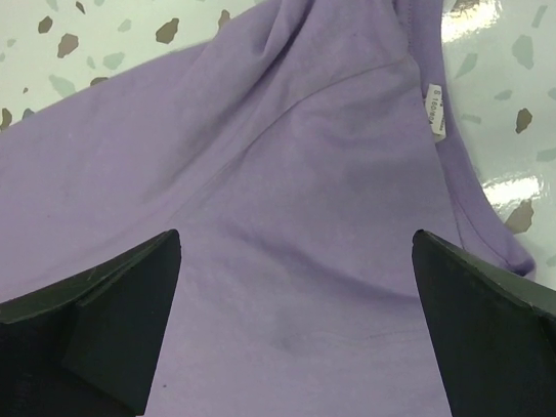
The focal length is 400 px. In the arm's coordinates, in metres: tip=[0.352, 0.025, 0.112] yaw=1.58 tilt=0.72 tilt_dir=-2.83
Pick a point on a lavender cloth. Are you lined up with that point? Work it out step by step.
Lavender cloth: pixel (275, 142)
Where the gripper would land if lowered vertically: (340, 191)
Error right in the picture ≈ -0.040 m
Error up in the picture ≈ 0.028 m
Picture right, in the arm's axes = (cos(yaw), sin(yaw)) = (cos(1.58), sin(1.58)) = (-0.009, 1.000)
Picture up, in the arm's axes = (-sin(yaw), cos(yaw)) = (-1.000, -0.009)
Move = error right × picture right + error up × picture up = -0.040 × (-0.009, 1.000) + 0.028 × (-1.000, -0.009) = (-0.028, -0.040) m
Goal = tip + move = (0.352, 0.025) + (-0.028, -0.040) = (0.324, -0.015) m
Length of the move = √((-0.028)² + (-0.040)²) = 0.049 m
Lined up (within 0.02 m)? 0.049 ≥ 0.02, so no
